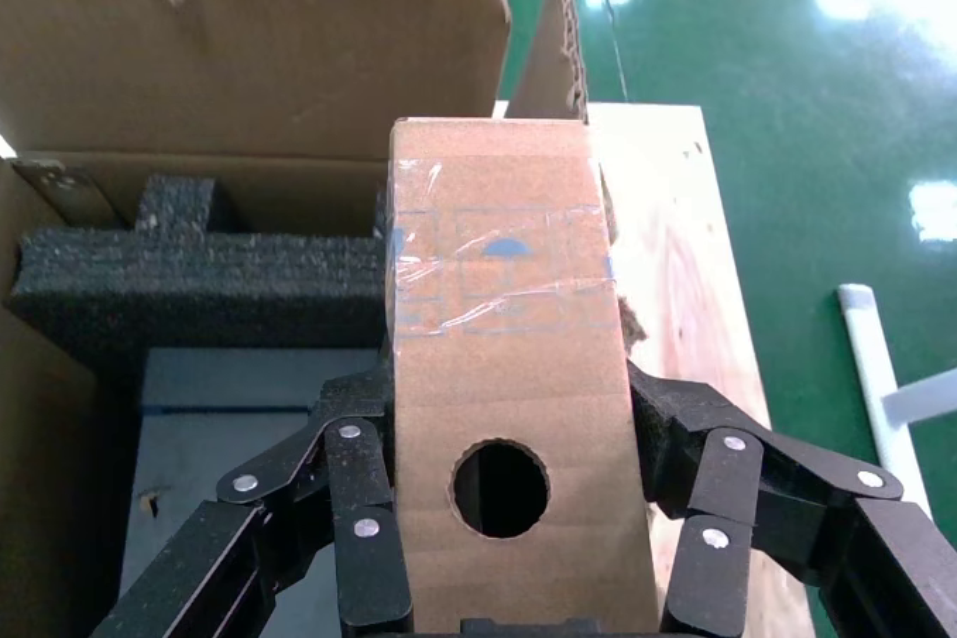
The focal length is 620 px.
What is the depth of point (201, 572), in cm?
8.4
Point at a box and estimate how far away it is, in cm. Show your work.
Location: (548, 402)
Opposite edges: (395, 390), (625, 363)
Apparent span = √((625 - 395)² + (390 - 363)²) = 232 px
True span ≈ 4.9 cm
Depth = focal length · true span / apparent span = 620 · 4.9 / 232 = 13.1 cm
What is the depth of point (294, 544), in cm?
11.0
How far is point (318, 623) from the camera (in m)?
0.344
